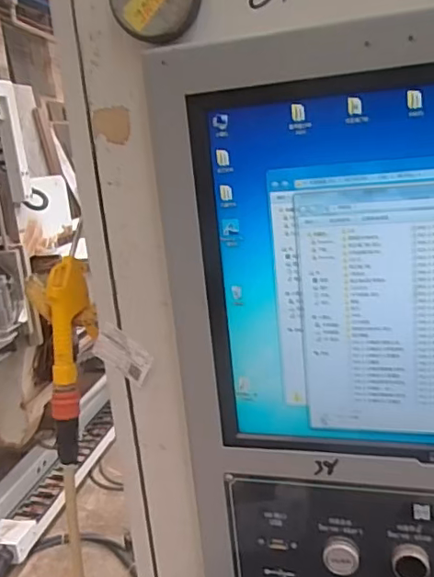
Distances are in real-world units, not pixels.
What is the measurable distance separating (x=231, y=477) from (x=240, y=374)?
0.314ft

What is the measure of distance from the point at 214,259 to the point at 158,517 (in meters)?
0.279

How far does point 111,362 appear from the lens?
50.7cm

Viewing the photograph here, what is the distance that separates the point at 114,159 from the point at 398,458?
0.334 m

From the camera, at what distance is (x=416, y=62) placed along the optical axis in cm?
35.1

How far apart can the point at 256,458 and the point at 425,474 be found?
13.7cm

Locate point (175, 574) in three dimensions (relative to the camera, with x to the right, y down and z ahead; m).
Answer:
(-0.042, 0.288, 0.554)

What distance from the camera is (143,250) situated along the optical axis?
46.7 centimetres

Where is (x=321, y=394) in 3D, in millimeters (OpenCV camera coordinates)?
(86, 87, 449)

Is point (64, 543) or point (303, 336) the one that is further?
point (64, 543)

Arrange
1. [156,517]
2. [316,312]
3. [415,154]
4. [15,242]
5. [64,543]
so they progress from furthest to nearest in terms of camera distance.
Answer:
[64,543], [15,242], [156,517], [316,312], [415,154]

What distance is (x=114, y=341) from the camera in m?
0.500

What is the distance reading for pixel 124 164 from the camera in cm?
44.7

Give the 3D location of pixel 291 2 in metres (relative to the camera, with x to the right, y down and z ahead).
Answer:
(0.052, -0.200, 0.375)

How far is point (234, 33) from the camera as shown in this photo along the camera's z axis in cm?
38.8

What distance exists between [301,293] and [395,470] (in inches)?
6.35

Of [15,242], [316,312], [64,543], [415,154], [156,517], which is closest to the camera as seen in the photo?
[415,154]

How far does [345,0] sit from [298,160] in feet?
0.362

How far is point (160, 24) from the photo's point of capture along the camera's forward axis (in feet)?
1.275

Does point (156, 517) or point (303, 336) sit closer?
point (303, 336)

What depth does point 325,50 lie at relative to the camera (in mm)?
365

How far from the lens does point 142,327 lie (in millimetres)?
489

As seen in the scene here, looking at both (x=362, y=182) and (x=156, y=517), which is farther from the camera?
(x=156, y=517)
